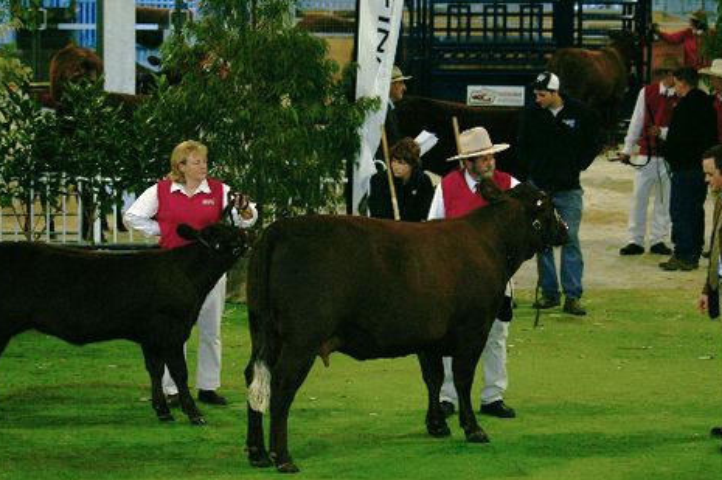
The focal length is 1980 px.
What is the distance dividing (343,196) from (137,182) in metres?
1.75

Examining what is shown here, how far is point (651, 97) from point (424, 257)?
355 inches

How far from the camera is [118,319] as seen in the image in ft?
37.8

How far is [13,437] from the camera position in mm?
11244

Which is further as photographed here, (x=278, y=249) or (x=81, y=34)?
(x=81, y=34)

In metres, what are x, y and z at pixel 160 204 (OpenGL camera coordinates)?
(-1.22, 0.22, -12.05)

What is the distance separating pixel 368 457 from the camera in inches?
422

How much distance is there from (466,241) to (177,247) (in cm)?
178

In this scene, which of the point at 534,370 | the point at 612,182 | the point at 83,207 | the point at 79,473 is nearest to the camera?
the point at 79,473

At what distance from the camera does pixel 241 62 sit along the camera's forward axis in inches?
610

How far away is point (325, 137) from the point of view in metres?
15.9

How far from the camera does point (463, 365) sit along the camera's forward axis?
11.1m

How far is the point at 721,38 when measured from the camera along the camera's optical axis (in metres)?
19.5

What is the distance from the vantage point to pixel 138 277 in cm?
1154

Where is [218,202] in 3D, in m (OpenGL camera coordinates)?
(-0.87, 0.23, -12.02)

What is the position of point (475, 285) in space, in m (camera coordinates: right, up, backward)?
(0.64, -0.25, -11.03)

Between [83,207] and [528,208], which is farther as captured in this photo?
[83,207]

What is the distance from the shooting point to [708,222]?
2174 cm

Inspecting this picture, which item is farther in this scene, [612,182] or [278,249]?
[612,182]

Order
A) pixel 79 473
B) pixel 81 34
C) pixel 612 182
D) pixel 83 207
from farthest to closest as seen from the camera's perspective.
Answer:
pixel 81 34 → pixel 612 182 → pixel 83 207 → pixel 79 473

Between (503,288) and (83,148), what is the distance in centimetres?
638

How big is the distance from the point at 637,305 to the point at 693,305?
0.47 m

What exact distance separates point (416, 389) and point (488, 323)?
6.15ft
